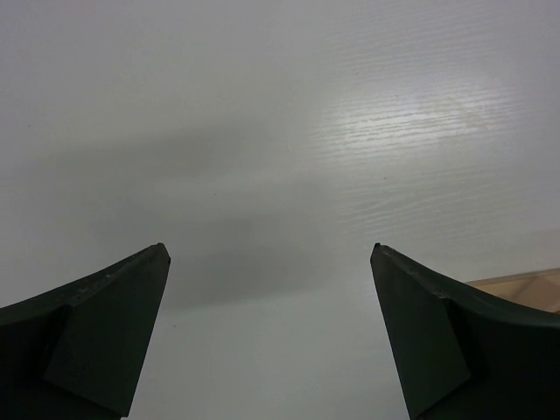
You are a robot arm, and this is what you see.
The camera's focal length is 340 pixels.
- How far away does pixel x=406, y=17 sit from the point where this was shot? Measure in centimeters. Roughly is fine. Say it as you would aloud.
- twenty-four centimetres
- please estimate depth for pixel x=408, y=51
Measure in centimeters. Roughly is fine. Say it as you would aloud.
- twenty-four centimetres
- Report the depth value at pixel x=458, y=270. Measure in centimeters. Roughly is fine. Say it as you would aloud.
- twenty-seven centimetres
